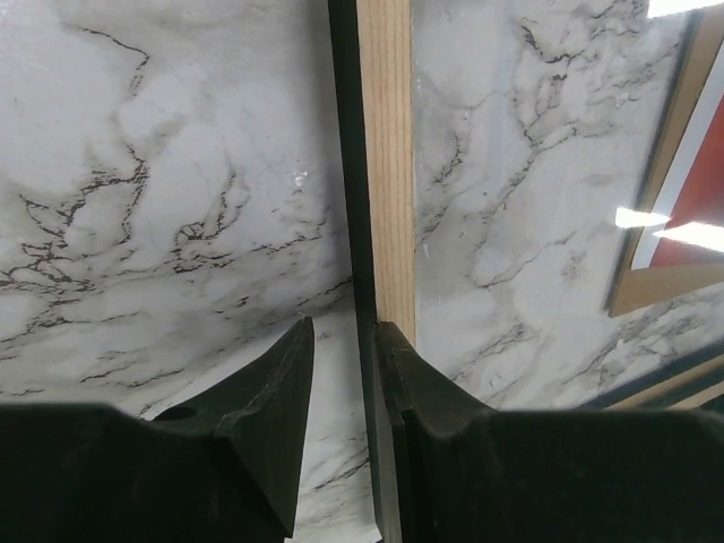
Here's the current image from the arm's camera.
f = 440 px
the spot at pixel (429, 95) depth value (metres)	0.144
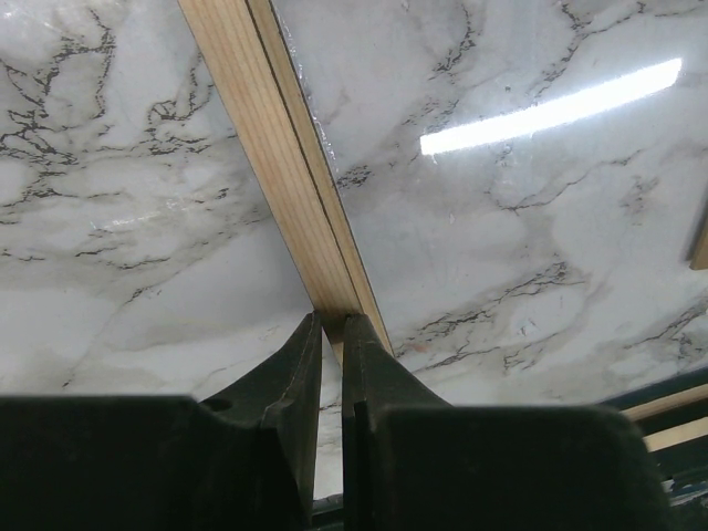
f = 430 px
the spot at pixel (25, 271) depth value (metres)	0.145
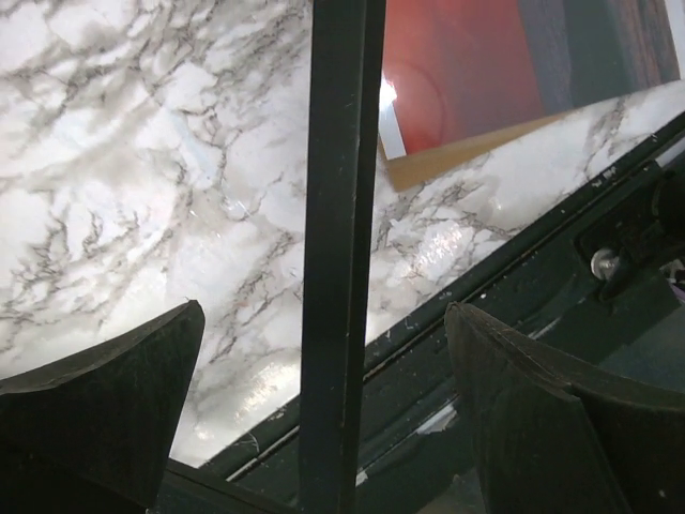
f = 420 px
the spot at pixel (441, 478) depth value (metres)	0.374
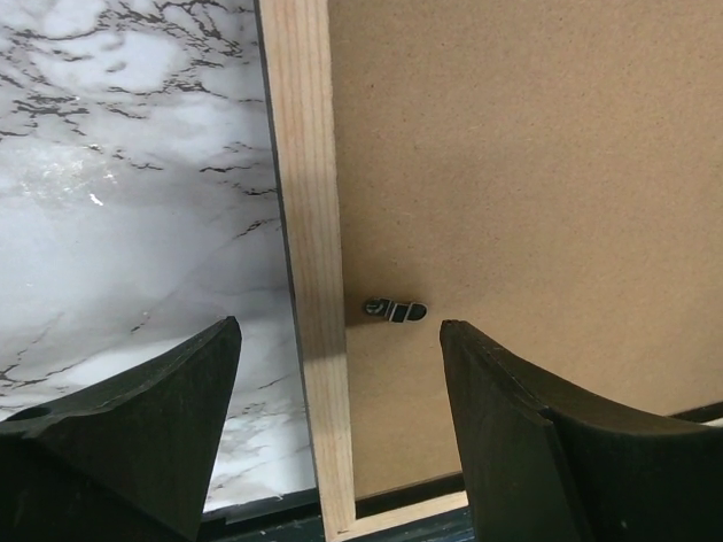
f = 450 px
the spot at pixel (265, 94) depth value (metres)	0.120
